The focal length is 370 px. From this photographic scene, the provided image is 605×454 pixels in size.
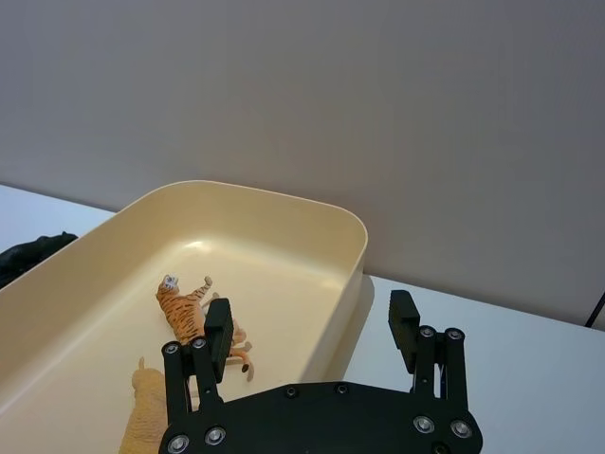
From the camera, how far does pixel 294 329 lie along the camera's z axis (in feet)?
1.104

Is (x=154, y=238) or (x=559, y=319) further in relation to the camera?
(x=154, y=238)

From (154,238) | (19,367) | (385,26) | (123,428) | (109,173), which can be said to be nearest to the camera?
(385,26)

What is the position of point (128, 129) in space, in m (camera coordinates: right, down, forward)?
(-0.198, -0.111, 0.421)

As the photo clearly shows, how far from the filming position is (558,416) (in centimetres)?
26.5

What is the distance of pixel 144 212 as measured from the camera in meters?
0.387

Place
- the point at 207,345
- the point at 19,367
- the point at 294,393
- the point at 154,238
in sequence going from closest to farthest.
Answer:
the point at 294,393, the point at 207,345, the point at 19,367, the point at 154,238

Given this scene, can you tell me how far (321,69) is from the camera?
282mm

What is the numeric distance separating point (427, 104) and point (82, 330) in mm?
356

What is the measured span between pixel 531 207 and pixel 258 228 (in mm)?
249

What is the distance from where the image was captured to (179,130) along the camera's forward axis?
0.388 meters

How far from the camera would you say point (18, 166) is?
0.581m

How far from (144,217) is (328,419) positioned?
1.103 ft

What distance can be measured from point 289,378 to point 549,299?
23.3 centimetres

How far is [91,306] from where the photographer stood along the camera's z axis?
0.355m

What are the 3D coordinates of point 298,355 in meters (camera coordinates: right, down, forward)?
(-0.004, 0.109, 0.315)

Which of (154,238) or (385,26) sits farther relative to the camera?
(154,238)

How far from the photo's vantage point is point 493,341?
1.033ft

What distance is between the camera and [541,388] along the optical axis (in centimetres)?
28.1

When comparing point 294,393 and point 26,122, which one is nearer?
point 294,393

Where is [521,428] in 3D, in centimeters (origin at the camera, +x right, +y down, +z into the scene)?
(15.5, 14.3, 26.2)

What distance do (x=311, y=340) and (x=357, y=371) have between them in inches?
1.84

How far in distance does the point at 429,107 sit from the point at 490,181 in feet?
0.241
